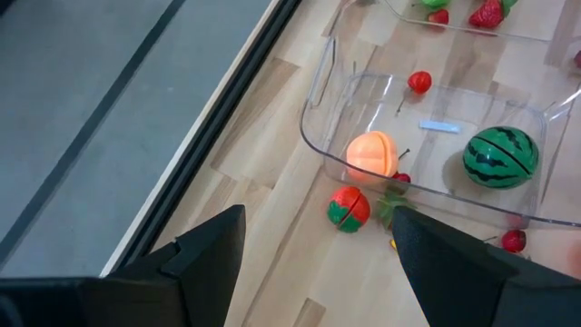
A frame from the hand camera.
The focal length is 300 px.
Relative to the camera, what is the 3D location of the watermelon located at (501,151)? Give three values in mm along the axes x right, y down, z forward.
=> (191, -14, 267)
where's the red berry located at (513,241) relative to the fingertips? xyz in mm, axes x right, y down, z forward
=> (203, 53, 171)
